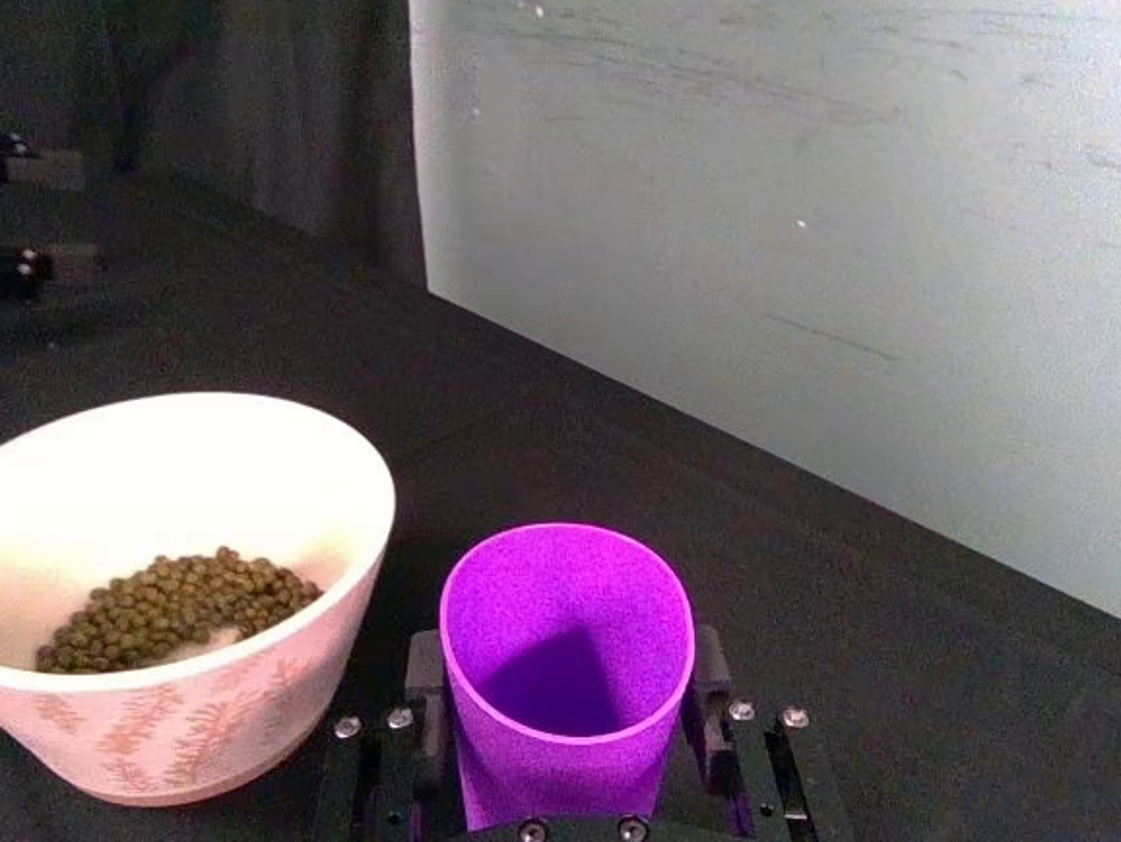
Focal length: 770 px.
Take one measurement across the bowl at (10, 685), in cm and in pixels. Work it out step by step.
Physical size ≈ 12.8 cm
Opposite edges: (7, 732), (317, 411)
Size in pixels = √((317 - 7)² + (732 - 411)²) = 446 px
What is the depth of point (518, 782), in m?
0.142
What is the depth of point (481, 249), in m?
0.948
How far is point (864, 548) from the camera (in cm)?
35.6
